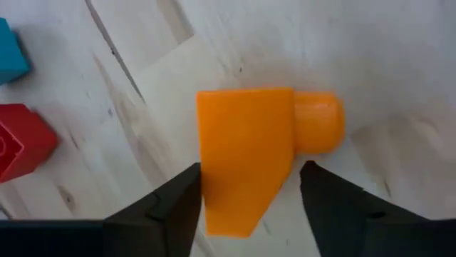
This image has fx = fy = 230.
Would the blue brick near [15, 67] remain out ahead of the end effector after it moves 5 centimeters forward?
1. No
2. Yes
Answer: 1
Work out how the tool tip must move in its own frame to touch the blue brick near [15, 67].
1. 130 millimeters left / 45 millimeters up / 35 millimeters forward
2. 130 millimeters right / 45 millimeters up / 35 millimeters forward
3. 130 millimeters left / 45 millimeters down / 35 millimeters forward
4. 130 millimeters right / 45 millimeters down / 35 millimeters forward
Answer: 1
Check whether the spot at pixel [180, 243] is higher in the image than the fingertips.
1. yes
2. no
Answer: 2
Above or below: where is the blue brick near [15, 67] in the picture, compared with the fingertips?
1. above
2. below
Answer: 1
